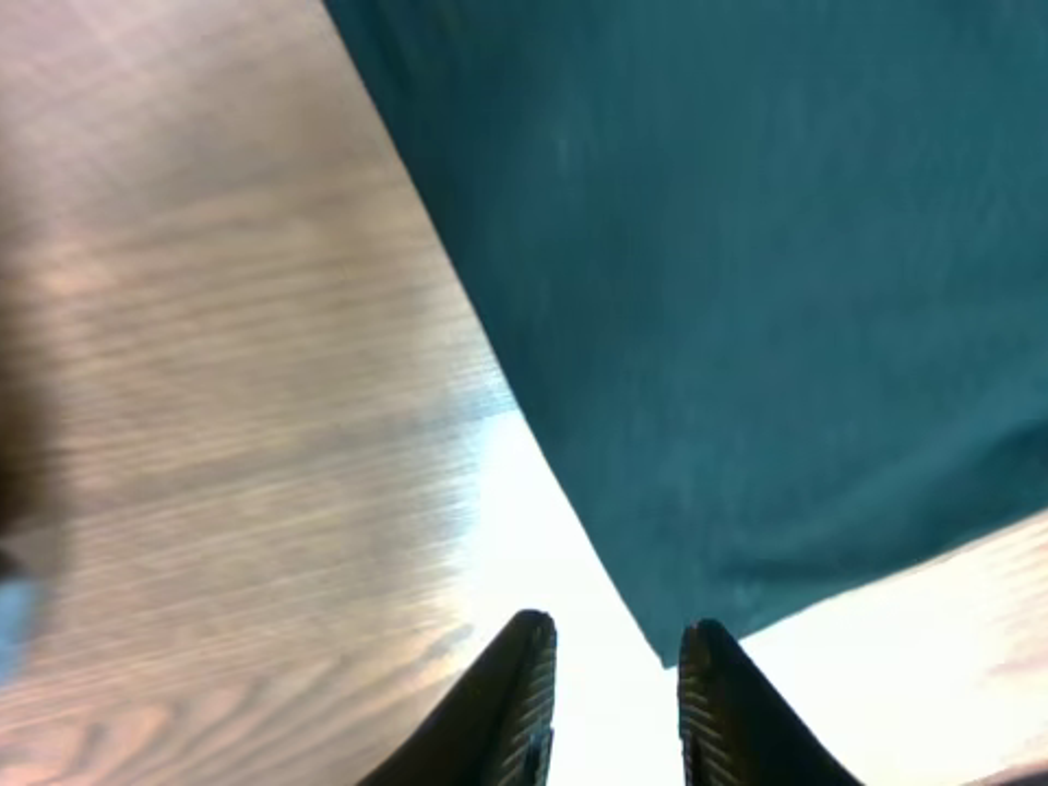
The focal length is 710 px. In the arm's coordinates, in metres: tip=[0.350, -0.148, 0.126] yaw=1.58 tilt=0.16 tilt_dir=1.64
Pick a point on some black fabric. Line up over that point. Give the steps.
Black fabric: pixel (885, 247)
Where the gripper would land: (549, 315)
Offset right in the picture ≈ 0.106 m
Offset up in the picture ≈ 0.018 m
Picture right, in the arm's axes = (cos(yaw), sin(yaw)) = (cos(1.58), sin(1.58)) = (-0.009, 1.000)
Picture up, in the arm's axes = (-sin(yaw), cos(yaw)) = (-1.000, -0.009)
Move = offset right × picture right + offset up × picture up = 0.106 × (-0.009, 1.000) + 0.018 × (-1.000, -0.009) = (-0.019, 0.106) m
Goal = tip + move = (0.350, -0.148) + (-0.019, 0.106) = (0.331, -0.042) m
Distance to move = √((-0.019)² + 0.106²) = 0.108 m
Lined up already (within 0.02 m)? 0.108 ≥ 0.02, so no
